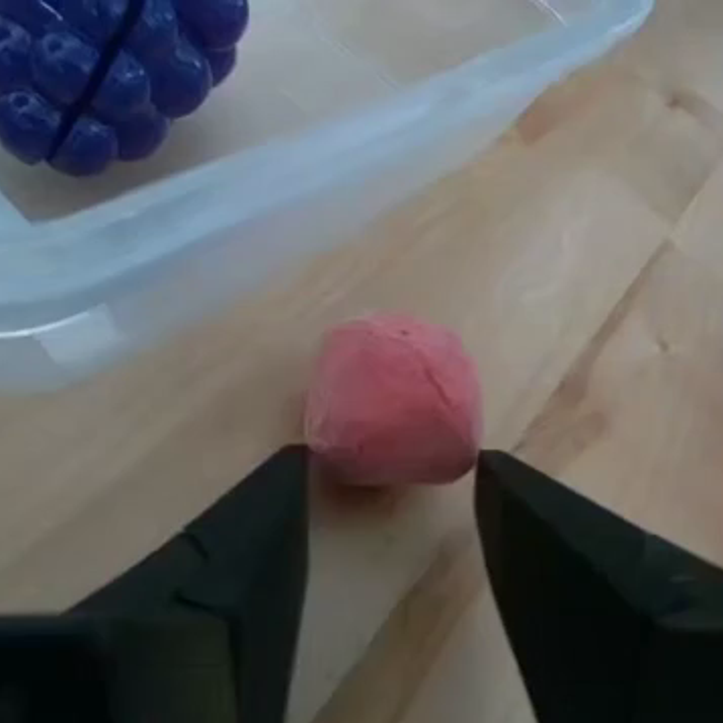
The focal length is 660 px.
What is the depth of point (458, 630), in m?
0.108
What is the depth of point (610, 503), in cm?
13.2
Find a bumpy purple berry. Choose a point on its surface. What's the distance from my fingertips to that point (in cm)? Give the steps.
Where the fingertips would meet: pixel (398, 484), depth ≈ 11.0 cm
Bumpy purple berry: pixel (23, 114), depth ≈ 11.1 cm
Ahead = object depth - fingertip depth = 11.1 - 11.0 = 0.1 cm
Right of the fingertips ≈ -6.4 cm
Down from the fingertips ≈ -6.3 cm
Distance = √(ahead² + right² + down²) = √(0.1² + (-6.4)² + (-6.3)²) = 9.0 cm
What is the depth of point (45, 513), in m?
0.097
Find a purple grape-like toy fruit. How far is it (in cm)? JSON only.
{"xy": [96, 69], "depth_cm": 10.9}
